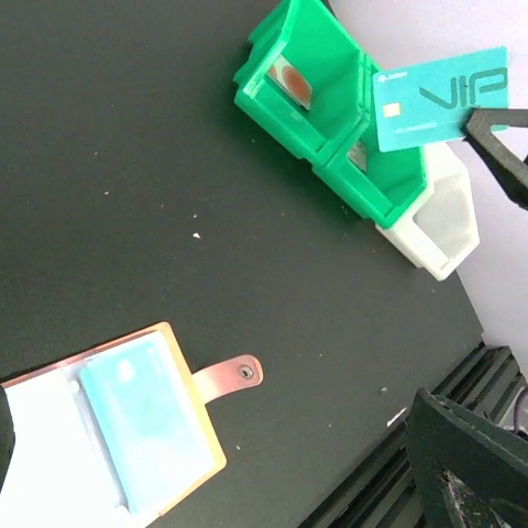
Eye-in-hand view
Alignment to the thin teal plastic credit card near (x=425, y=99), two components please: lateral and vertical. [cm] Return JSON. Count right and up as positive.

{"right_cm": 14.4, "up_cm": 4.8}

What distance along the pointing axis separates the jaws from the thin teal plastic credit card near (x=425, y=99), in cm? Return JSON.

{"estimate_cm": 24.4}

